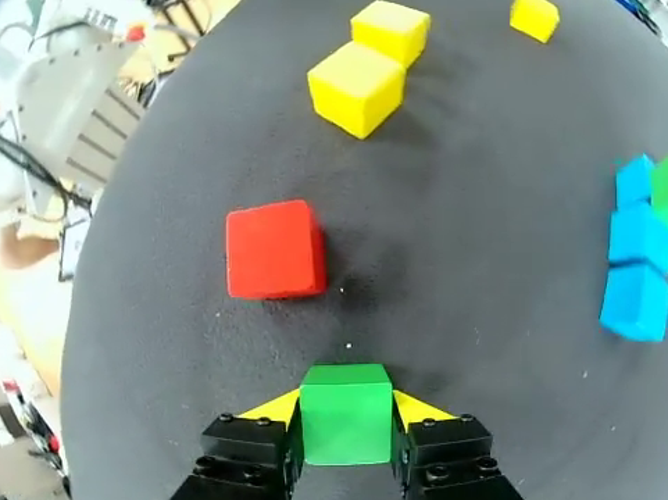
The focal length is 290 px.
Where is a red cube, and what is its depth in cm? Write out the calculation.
Position in the image: (275, 249)
Opposite edges: (277, 203), (277, 299)
Apparent span = 299 - 203 = 96 px
Actual span ≈ 3.1 cm
Distance = focal length * actual span / apparent span = 290 * 3.1 / 96 = 9.4 cm
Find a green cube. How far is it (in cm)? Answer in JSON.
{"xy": [346, 435], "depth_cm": 8.5}
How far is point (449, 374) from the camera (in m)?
0.114
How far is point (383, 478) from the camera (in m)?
0.111
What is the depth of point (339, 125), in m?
0.124
